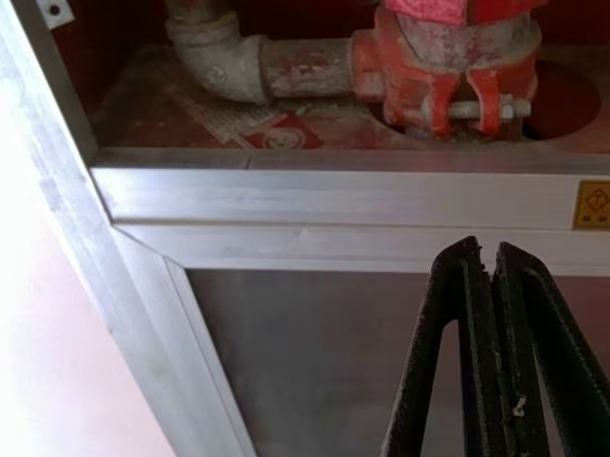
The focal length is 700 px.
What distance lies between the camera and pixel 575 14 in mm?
451

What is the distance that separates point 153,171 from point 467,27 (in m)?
0.184

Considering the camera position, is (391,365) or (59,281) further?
(59,281)

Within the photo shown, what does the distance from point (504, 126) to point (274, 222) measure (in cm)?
14.0

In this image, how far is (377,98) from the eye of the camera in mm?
423

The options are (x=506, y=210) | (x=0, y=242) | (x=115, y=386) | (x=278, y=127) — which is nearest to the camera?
(x=506, y=210)

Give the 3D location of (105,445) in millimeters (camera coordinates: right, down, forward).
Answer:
(-287, 320, 1075)

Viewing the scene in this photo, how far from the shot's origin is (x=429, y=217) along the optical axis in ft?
1.252

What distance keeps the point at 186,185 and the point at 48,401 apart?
2.367 feet

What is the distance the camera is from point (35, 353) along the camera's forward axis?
3.085 feet

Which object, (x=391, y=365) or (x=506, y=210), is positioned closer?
(x=506, y=210)

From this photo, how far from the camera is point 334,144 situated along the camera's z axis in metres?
0.424

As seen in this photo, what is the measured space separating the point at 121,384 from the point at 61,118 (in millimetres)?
633

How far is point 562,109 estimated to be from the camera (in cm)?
40.3

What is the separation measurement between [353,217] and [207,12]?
142 mm

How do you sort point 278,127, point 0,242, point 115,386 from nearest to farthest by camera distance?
point 278,127
point 0,242
point 115,386

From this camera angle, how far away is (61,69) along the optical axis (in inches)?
15.35

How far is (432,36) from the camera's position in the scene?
367mm

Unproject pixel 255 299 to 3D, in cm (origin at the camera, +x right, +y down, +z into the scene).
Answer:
(-3.0, 4.5, 45.8)

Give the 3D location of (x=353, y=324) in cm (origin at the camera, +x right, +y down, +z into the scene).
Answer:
(3.2, 6.2, 45.6)

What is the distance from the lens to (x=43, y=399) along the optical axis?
101.3 centimetres

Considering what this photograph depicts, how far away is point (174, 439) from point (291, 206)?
0.286 meters

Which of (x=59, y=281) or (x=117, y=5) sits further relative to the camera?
(x=59, y=281)
